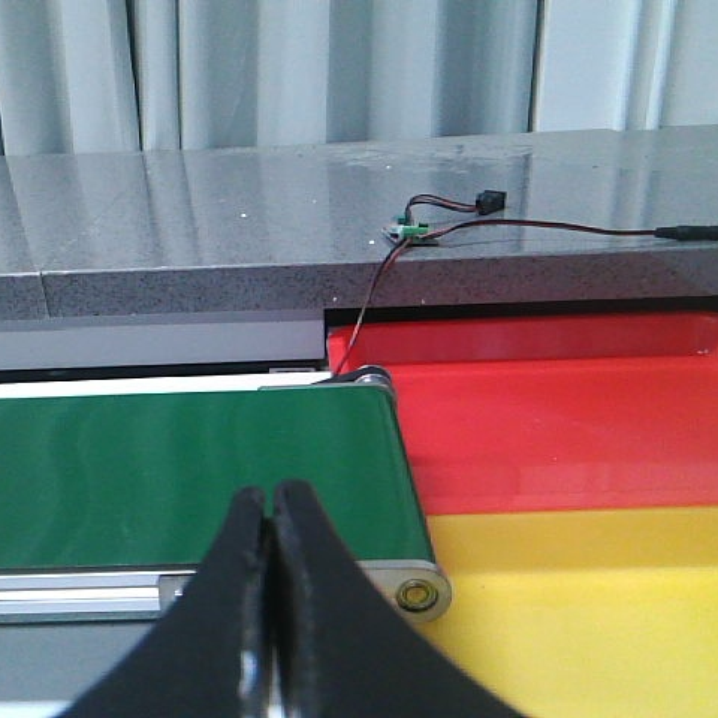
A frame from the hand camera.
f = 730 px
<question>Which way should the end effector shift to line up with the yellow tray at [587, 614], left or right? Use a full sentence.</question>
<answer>To grasp the yellow tray at [587, 614], the jaws have to slide right.</answer>
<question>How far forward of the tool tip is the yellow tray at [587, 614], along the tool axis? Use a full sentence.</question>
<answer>Along the tool axis, the yellow tray at [587, 614] sits beyond the tool tip by 7.2in.</answer>
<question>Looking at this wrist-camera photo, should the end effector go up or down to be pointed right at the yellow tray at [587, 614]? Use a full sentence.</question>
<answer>To face the yellow tray at [587, 614] head-on, the arm should shift in its camera frame down.</answer>
